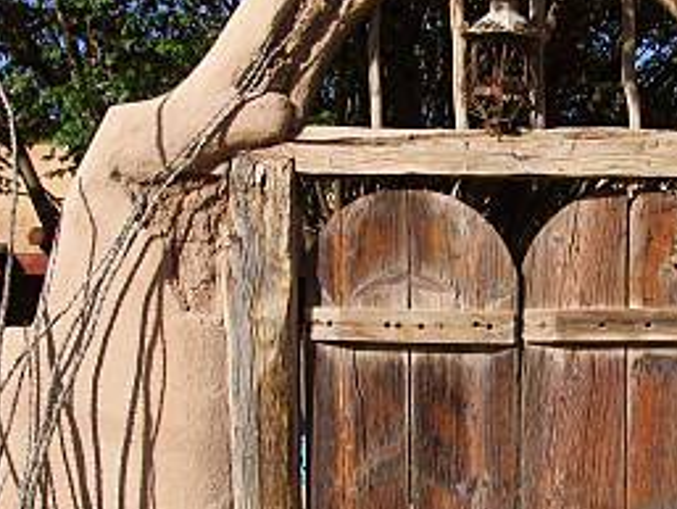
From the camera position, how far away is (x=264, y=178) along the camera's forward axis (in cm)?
468

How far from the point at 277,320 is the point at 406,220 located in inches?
21.3

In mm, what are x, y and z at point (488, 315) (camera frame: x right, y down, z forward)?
(493, 198, 4544)

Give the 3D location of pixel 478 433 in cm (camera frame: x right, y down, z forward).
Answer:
(46, 59, 454)

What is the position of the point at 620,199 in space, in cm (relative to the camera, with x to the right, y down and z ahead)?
(93, -18, 453)

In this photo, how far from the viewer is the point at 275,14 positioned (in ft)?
15.4

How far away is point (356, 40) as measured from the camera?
7.52 metres

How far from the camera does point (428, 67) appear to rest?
8029 millimetres

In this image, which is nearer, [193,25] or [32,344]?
[32,344]

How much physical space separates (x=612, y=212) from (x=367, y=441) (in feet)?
3.65

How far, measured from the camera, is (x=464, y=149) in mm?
4620

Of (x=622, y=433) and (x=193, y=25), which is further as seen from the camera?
(x=193, y=25)

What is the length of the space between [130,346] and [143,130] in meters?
0.71

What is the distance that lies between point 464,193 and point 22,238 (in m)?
7.24

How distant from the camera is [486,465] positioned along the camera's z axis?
4.53m

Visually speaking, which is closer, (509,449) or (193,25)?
(509,449)

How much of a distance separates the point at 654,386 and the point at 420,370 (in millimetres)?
777

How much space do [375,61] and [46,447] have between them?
5.49 feet

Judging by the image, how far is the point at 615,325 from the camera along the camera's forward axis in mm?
4458

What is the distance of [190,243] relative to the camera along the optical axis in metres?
4.74

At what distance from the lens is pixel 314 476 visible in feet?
15.2
